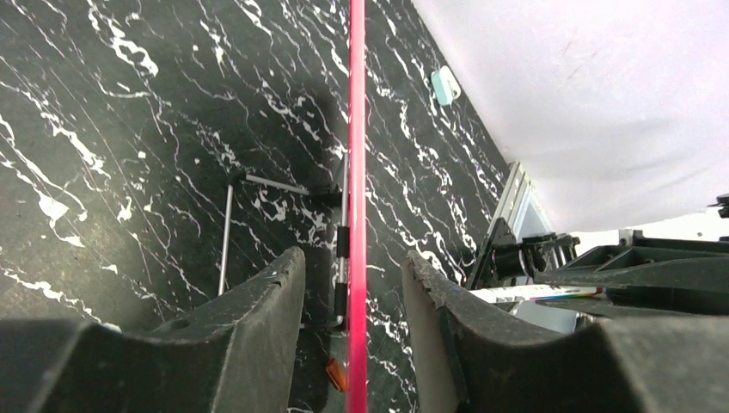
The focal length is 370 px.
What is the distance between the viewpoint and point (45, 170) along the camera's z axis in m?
0.284

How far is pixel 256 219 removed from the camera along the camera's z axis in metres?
0.395

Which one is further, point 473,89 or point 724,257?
point 473,89

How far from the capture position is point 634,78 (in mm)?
646

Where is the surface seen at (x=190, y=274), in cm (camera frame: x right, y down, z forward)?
(-15.3, 5.9, 33.8)

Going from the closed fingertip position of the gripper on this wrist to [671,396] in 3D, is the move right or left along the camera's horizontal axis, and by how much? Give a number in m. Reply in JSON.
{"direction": "right", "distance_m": 0.028}

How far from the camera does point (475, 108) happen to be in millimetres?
796

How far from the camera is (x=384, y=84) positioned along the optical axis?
0.598 meters

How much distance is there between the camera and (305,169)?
17.86 inches

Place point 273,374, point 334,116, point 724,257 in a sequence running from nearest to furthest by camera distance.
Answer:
point 273,374
point 724,257
point 334,116

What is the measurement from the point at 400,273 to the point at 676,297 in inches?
12.52

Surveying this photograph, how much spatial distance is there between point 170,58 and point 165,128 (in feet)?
0.251

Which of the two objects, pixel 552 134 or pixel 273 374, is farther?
pixel 552 134

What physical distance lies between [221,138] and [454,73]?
556mm

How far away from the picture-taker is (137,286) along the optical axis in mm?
309

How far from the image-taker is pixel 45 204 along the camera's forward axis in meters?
0.279

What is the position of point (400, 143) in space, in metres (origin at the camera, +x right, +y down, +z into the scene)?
(0.067, -0.106, 0.590)

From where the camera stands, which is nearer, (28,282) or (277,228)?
(28,282)

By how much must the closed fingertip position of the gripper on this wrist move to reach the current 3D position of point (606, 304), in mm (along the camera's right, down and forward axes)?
(178, 49, 110)

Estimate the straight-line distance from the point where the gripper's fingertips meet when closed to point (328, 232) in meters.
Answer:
0.309

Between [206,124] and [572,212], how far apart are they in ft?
2.796

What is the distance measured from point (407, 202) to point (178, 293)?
350 millimetres

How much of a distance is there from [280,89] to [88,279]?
28.7 cm

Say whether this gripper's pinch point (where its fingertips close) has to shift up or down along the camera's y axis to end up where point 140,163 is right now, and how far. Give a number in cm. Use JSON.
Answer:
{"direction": "up", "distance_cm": 6.0}

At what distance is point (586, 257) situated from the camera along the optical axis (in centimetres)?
30.1

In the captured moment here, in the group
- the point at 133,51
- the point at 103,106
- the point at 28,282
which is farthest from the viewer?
the point at 133,51

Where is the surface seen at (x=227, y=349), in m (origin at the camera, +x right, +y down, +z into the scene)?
(-0.024, 0.025, 0.067)
